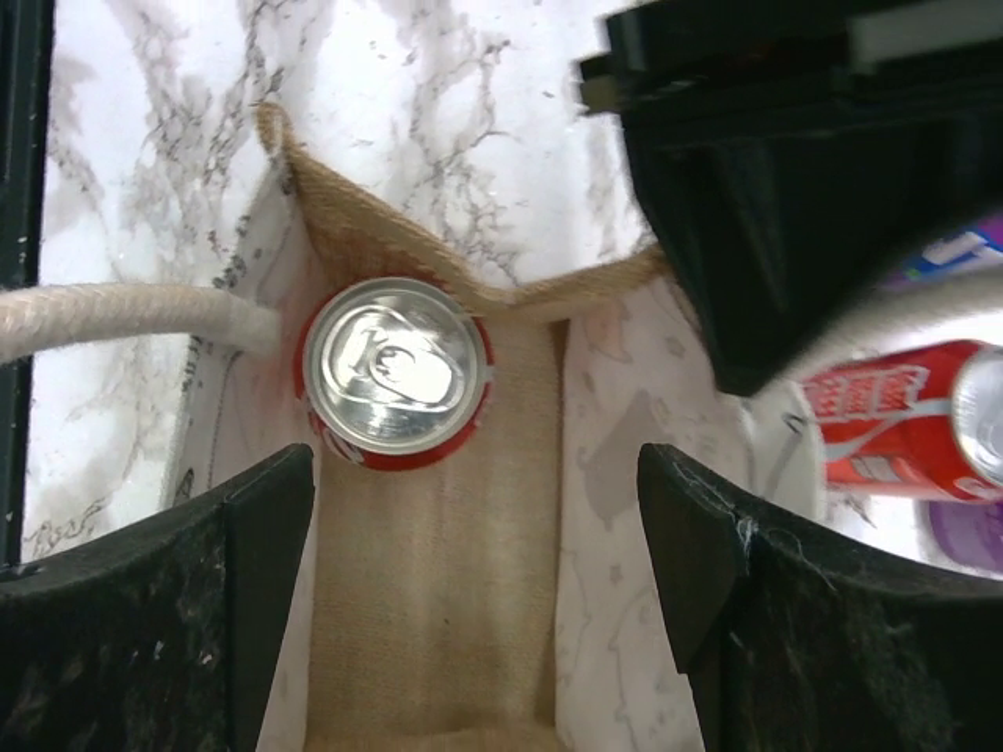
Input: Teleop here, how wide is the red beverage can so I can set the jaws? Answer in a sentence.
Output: My estimate is 0.056 meters.
